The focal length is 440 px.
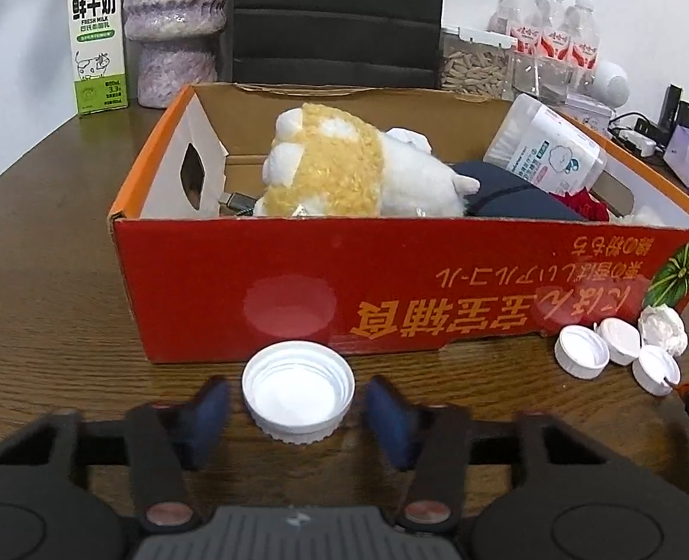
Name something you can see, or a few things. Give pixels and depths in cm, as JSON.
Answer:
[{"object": "red box", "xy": [422, 287], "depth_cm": 16.9}, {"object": "milk carton", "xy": [95, 33], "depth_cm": 43.4}]

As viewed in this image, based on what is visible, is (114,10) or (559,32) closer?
(114,10)

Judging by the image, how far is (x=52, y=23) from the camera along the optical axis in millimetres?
483

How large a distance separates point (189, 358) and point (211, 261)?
0.05m

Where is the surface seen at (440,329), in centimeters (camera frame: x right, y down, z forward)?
(4.2, 2.2, 18.8)

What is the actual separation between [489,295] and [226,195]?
0.18 metres

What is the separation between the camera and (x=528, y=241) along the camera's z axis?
16.4 cm

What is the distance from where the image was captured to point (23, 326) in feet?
0.60

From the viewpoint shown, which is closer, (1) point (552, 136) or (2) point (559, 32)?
(1) point (552, 136)

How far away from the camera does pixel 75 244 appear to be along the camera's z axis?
0.24 m

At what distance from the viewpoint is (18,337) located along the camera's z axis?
176mm

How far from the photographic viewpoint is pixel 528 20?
53.7cm

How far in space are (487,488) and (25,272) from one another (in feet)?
0.89

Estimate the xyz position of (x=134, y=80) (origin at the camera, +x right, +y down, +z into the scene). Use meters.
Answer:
(-0.290, -0.283, 0.525)

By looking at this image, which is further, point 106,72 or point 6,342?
point 106,72

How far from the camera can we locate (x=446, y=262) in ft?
0.54

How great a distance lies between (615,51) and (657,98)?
155mm

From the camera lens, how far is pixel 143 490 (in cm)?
6.2
